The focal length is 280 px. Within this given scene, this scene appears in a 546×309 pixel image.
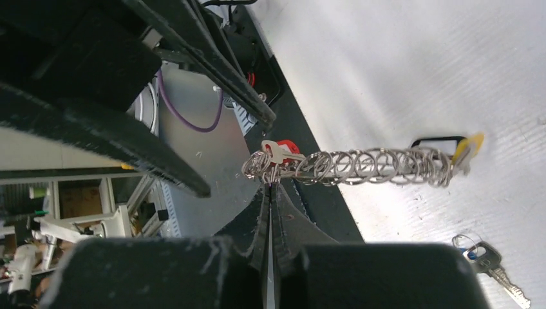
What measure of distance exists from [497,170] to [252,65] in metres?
0.34

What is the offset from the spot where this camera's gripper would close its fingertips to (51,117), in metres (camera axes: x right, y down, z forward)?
(-0.089, -0.034, -0.038)

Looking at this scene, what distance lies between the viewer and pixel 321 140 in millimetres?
358

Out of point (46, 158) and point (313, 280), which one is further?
point (46, 158)

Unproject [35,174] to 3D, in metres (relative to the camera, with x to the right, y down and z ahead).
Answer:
(-1.807, 0.135, 2.085)

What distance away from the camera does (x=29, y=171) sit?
206.7 cm

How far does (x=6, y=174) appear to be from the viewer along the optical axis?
197.6 centimetres

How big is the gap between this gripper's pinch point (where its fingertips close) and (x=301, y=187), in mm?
242

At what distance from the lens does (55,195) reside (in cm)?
212.0

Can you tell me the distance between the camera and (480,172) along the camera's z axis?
0.773ft

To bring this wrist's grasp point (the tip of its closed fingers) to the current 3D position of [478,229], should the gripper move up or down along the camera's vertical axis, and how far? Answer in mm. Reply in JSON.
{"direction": "down", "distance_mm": 45}

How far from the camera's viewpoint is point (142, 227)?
2.823 feet

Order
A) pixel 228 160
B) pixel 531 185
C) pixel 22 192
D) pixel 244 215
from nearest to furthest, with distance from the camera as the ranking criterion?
pixel 244 215, pixel 531 185, pixel 228 160, pixel 22 192

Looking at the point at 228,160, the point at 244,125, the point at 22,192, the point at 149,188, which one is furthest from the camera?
the point at 22,192

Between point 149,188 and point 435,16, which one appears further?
point 149,188

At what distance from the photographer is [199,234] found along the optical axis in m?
0.60

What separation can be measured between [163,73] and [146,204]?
390 mm

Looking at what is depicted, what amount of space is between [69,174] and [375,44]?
8.570ft

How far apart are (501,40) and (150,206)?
0.84 meters

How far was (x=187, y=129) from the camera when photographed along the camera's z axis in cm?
63.7

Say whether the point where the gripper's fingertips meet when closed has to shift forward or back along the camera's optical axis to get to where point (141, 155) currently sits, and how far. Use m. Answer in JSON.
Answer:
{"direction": "back", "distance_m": 0.026}

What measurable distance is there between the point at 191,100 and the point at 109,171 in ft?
7.40

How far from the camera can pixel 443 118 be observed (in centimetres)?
25.6

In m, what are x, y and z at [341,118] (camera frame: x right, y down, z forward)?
(0.082, -0.046, 0.336)

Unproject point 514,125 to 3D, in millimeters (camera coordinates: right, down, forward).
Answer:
(192, -25, 220)

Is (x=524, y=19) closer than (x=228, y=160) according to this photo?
Yes

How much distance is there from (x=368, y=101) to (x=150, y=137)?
0.821 feet
